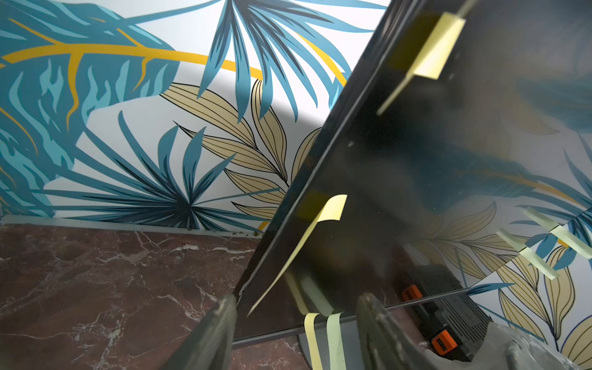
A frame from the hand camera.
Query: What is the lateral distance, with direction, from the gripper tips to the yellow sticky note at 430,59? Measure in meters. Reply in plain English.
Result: 0.054 m to the right, more or less.
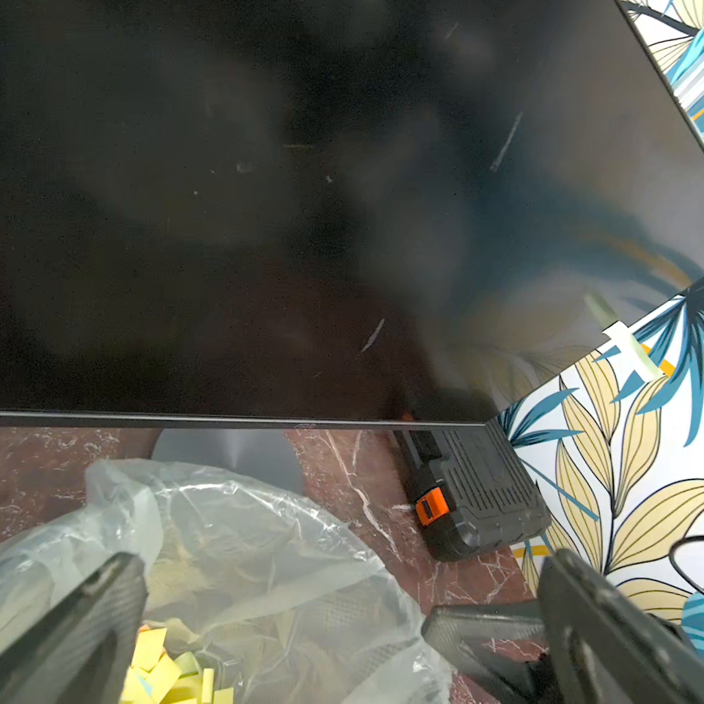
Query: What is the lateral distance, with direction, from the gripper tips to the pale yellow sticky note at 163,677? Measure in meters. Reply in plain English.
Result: 0.138 m to the left, more or less.
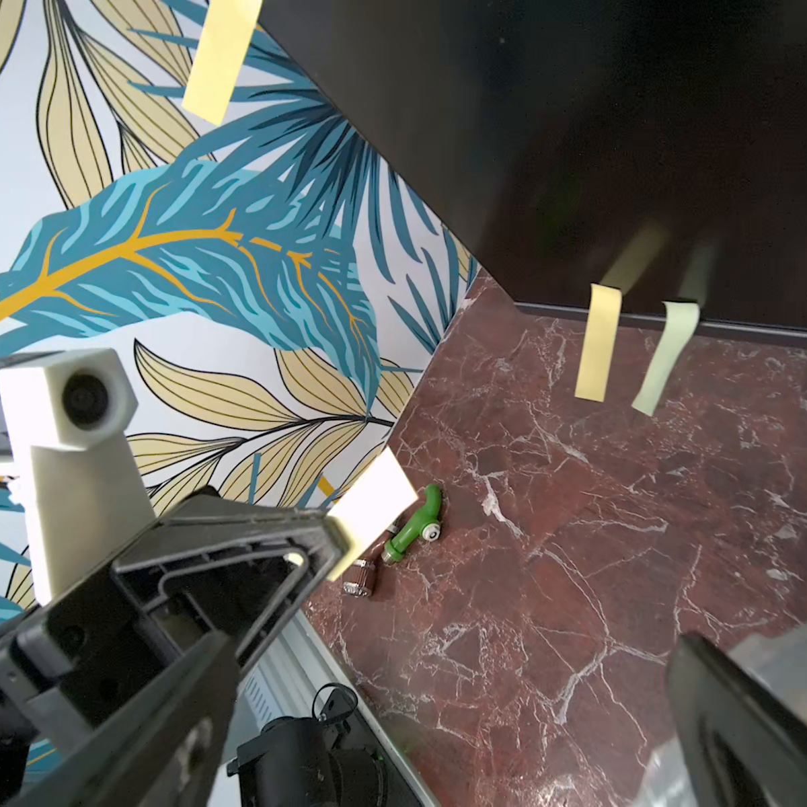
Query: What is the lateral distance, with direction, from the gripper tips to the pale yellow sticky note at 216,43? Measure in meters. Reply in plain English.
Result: 0.115 m to the left, more or less.
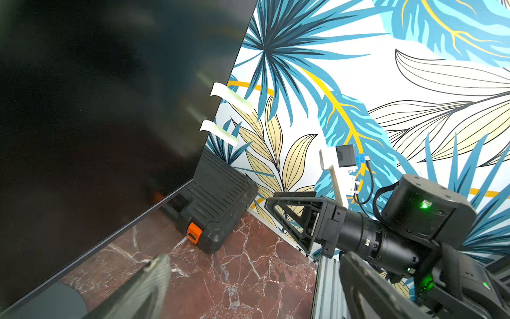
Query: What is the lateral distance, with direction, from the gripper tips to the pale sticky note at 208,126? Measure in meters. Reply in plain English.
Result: 0.080 m to the left, more or less.
